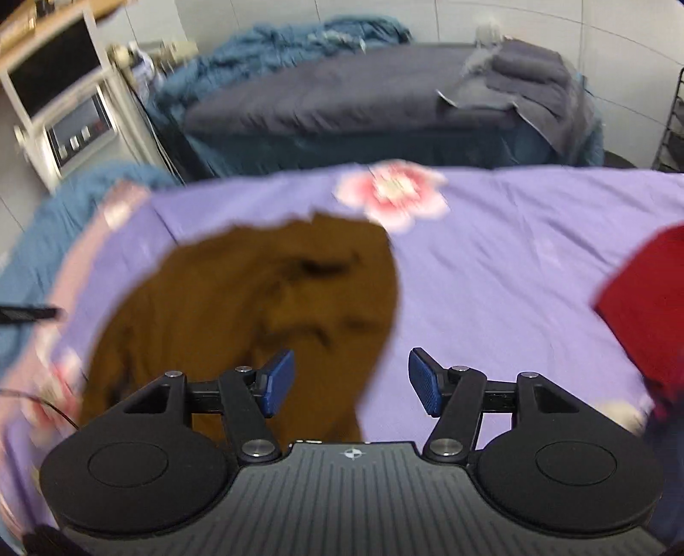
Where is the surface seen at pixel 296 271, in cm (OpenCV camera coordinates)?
(-6.0, -0.5, 35.2)

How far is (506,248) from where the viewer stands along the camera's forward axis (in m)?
0.331

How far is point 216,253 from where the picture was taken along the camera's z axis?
0.397m

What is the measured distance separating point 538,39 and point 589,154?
0.662 m

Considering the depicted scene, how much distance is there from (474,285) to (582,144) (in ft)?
1.773

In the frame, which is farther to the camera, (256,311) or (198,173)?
(198,173)

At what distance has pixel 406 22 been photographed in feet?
3.353

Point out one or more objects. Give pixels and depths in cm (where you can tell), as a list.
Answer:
- brown garment (257, 308): 33.2 cm
- white cabinet (72, 110)
- dark grey cover (334, 102): 74.1 cm
- red cloth (646, 300)

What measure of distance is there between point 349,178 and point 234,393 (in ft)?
1.393

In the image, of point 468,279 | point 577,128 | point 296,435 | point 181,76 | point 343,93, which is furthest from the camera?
point 181,76

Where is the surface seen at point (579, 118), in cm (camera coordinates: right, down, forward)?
(48.2, -33.2, 48.7)

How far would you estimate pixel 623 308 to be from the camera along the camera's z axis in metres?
0.238

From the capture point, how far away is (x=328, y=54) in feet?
3.471

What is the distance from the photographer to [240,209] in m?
0.462

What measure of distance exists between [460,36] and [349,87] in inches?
26.11

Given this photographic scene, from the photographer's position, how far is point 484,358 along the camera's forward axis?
261 mm

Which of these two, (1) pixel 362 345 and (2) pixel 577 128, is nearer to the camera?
(1) pixel 362 345

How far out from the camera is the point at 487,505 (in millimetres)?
40
